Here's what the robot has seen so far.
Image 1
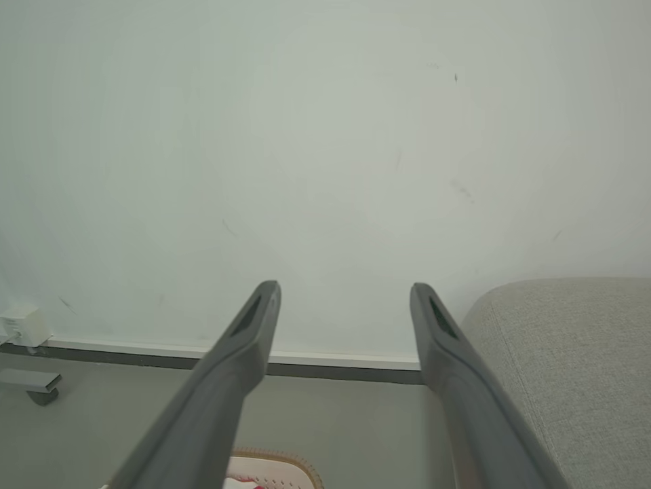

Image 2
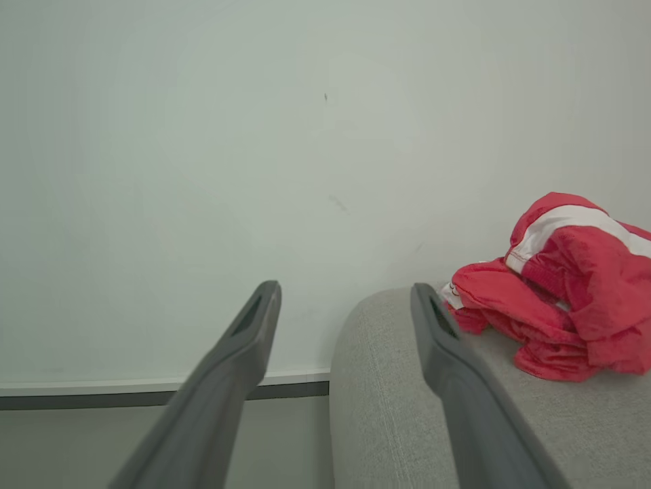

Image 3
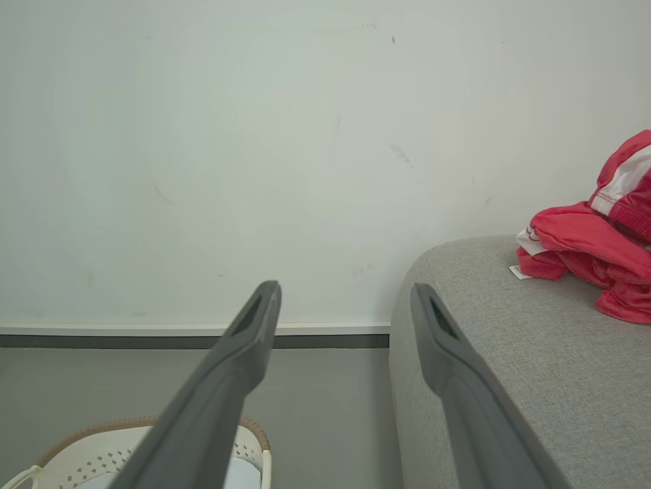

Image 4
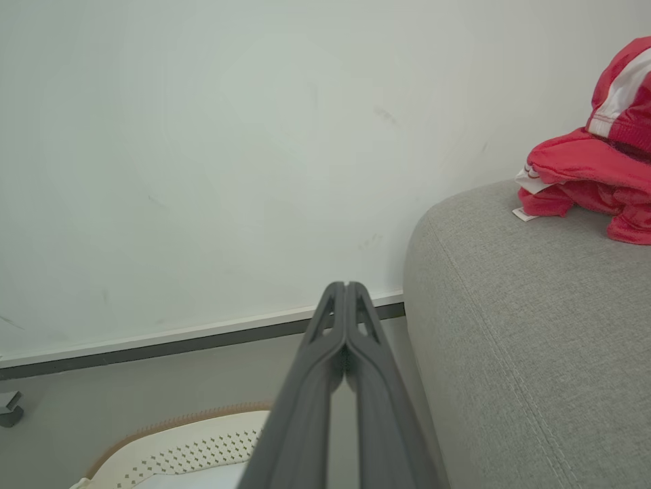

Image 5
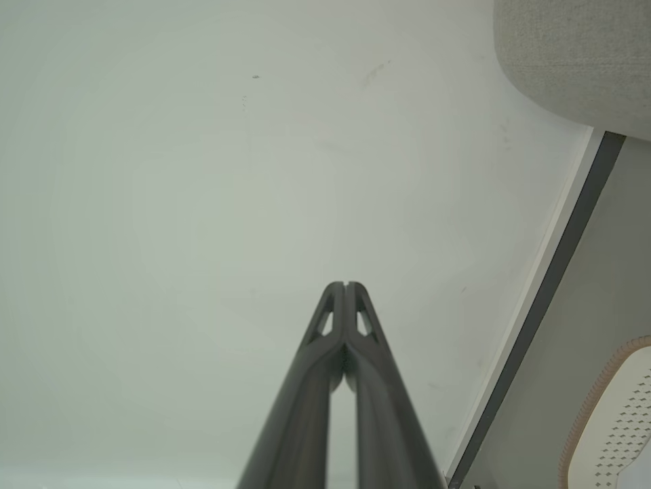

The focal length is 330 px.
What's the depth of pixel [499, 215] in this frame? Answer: 57.3 cm
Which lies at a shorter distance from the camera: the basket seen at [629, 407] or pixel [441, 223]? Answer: the basket seen at [629, 407]
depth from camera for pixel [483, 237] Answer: 58.9 cm
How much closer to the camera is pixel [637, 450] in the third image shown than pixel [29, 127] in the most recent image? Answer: 35.2 cm
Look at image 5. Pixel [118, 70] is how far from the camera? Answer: 49.5 cm
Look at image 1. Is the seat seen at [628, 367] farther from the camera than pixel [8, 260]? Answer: no
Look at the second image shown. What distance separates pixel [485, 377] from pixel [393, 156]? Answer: 51.8 cm
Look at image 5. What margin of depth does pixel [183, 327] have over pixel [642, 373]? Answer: 35.1 cm
